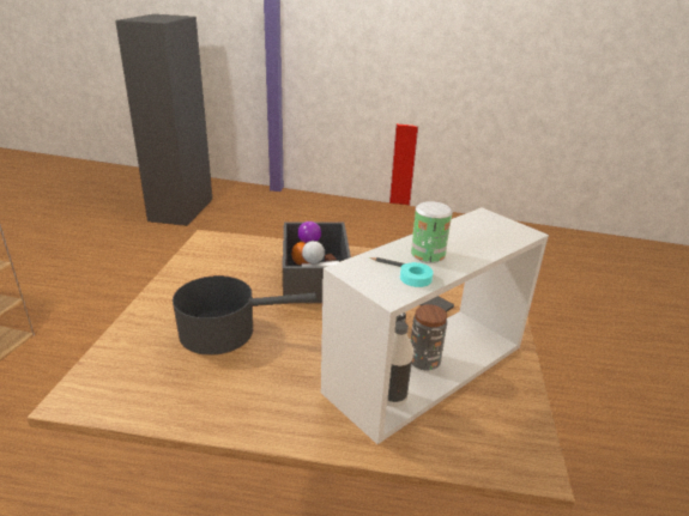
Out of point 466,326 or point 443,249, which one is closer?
point 443,249

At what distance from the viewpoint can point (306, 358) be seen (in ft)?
4.37

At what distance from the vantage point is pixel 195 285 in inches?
56.24

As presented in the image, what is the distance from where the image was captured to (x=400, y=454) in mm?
1083

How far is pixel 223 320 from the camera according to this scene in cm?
128.6

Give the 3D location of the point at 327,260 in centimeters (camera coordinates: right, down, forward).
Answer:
(-5.4, 0.8, 171.4)

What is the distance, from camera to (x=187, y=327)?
4.261ft

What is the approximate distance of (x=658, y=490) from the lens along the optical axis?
2072mm

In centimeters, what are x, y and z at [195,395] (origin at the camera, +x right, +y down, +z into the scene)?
(-33.8, 31.4, 120.6)

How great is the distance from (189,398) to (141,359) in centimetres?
19.5

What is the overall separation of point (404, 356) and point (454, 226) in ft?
1.13

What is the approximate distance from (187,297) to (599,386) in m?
2.10

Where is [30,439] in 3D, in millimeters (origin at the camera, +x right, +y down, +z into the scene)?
(-1287, 747, 2177)

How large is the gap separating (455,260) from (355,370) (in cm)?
31.2

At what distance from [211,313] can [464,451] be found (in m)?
0.77

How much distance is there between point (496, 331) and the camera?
1425mm

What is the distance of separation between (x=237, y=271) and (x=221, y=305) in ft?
0.73

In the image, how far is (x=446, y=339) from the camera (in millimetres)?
1396

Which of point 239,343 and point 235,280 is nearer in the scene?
point 239,343

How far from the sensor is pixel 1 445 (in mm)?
2146

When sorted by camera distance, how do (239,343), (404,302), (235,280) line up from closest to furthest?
1. (404,302)
2. (239,343)
3. (235,280)

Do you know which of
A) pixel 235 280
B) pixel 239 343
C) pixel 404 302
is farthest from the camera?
pixel 235 280

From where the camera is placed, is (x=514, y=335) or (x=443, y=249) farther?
(x=514, y=335)
